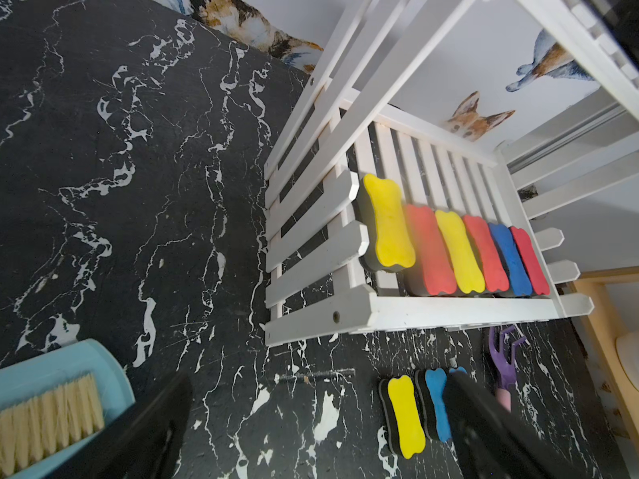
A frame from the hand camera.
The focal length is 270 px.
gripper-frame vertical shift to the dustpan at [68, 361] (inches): down by 3
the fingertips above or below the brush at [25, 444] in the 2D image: above
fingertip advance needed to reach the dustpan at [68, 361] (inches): 3
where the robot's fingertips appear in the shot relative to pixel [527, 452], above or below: above
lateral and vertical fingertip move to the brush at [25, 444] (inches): left by 7; down by 4
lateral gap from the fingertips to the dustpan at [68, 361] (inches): left by 7
